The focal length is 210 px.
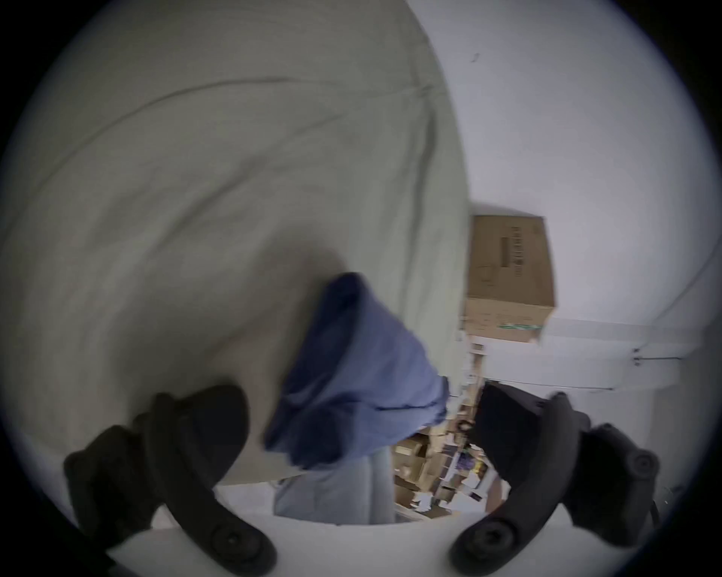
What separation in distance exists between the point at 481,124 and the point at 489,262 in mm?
705

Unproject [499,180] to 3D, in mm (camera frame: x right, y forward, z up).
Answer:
(758, 919, 603)

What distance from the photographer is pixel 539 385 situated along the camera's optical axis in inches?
87.08

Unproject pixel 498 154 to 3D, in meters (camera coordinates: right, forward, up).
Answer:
(0.694, 0.792, 0.681)

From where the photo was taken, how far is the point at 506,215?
42.31 inches

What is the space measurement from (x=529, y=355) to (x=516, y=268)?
253.5 cm

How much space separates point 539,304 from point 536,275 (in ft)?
0.511

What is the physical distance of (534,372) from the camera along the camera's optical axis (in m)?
2.325

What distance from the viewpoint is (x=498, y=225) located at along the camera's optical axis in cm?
107.0

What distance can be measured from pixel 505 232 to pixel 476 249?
22.3cm

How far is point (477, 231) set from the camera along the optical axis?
1.122 meters

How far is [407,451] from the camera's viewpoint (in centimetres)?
123.6

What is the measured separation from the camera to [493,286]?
925 millimetres

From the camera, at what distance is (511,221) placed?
1.040m

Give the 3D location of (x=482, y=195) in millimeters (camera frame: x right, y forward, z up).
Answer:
(718, 1063, 558)

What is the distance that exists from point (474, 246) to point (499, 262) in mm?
170

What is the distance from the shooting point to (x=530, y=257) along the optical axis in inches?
34.96
